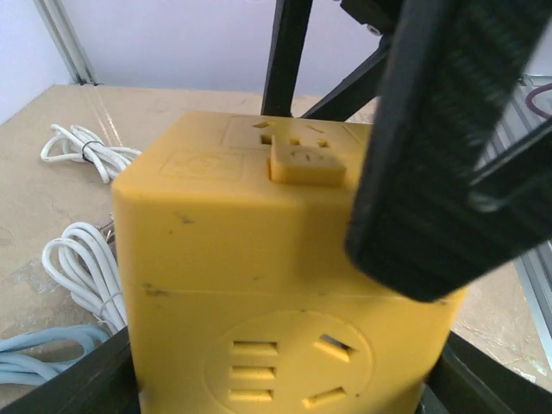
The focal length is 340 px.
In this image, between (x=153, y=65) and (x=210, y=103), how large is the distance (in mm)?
186

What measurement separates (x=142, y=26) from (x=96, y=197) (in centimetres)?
35.6

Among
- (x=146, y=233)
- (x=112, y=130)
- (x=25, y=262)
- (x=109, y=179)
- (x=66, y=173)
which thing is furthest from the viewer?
(x=112, y=130)

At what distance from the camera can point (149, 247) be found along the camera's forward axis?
0.157ft

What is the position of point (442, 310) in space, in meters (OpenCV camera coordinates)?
(0.027, 0.017, 0.055)

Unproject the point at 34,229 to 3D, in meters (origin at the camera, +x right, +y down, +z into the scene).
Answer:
(-0.271, 0.024, 0.371)

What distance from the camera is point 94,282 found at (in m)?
0.292

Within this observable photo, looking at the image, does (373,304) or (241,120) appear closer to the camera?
(373,304)

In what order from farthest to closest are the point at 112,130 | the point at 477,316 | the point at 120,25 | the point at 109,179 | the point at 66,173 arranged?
1. the point at 120,25
2. the point at 112,130
3. the point at 66,173
4. the point at 109,179
5. the point at 477,316

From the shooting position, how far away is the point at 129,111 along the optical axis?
53.6 centimetres

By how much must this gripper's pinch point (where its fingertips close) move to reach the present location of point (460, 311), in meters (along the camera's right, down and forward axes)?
(0.153, 0.054, 0.187)

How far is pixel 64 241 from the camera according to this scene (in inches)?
12.06

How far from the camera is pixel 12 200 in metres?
0.406

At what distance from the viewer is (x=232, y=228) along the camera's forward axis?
4.7 centimetres

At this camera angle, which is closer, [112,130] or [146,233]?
[146,233]

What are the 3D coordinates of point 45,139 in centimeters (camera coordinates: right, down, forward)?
(-34.4, -10.2, 49.4)

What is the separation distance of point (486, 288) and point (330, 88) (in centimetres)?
42.4

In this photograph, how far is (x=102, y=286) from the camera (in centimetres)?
28.0

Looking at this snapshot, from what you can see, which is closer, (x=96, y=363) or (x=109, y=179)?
(x=96, y=363)

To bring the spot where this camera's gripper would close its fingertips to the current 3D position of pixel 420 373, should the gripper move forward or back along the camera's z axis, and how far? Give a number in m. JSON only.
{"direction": "back", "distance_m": 0.032}

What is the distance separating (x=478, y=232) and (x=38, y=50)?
2.459 ft

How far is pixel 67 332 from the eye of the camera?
0.250 meters

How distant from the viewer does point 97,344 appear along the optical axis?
0.861 ft

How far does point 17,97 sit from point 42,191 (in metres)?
0.254

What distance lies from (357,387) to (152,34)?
67.3 centimetres

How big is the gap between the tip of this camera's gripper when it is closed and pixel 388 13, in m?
0.107

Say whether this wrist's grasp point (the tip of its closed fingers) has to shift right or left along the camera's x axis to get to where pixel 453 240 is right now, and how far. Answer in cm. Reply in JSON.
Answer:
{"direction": "right", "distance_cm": 2.0}
